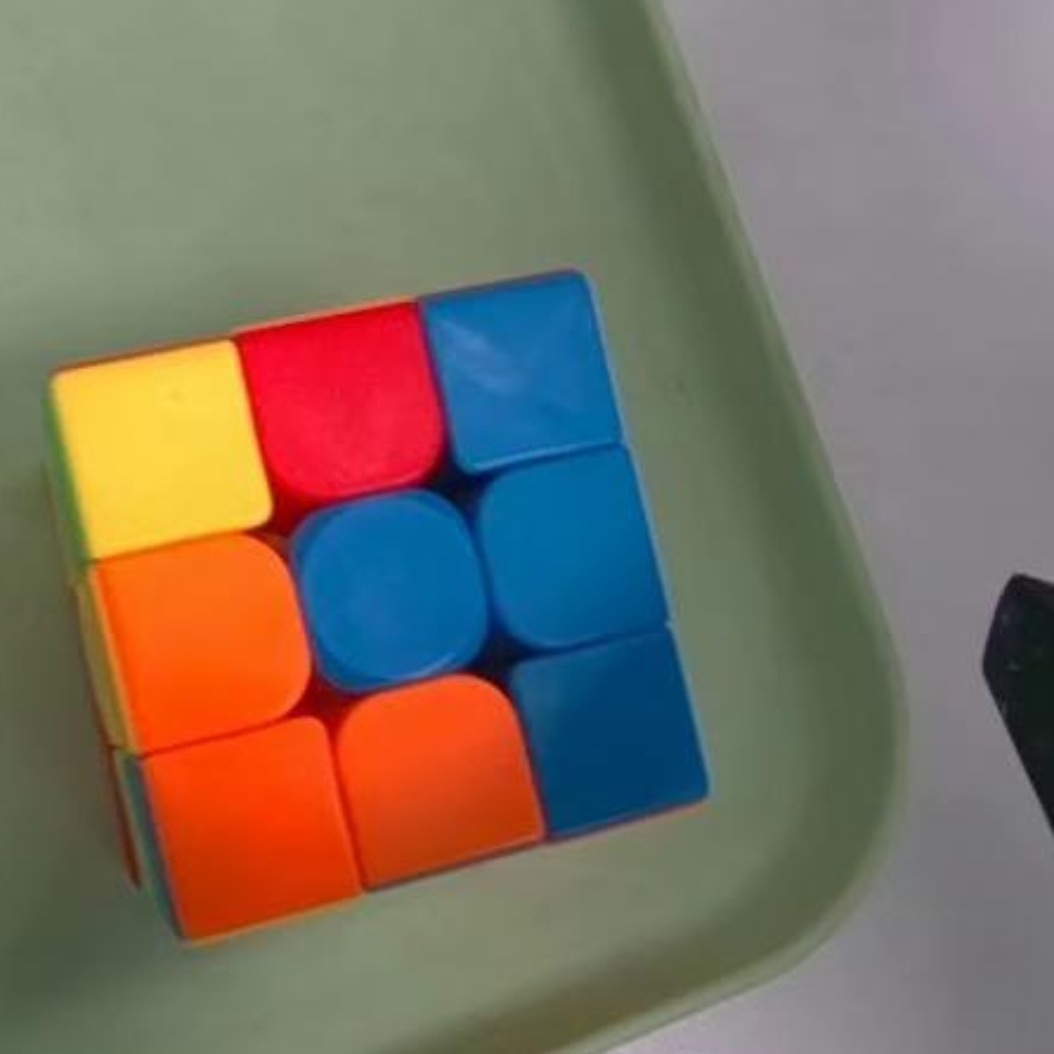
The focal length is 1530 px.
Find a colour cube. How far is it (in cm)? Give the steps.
Position in the image: (384, 667)
Edges: (88, 664), (651, 539)
Size in the image = √((651 − 88)² + (664 − 539)²) = 577 px
Actual size ≈ 5.7 cm
Distance from the camera = focal length × actual size ÷ size in the image = 1530 × 5.7 ÷ 577 = 15.1 cm
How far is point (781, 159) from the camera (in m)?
0.221
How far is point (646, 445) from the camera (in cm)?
21.2
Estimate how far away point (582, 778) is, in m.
0.150
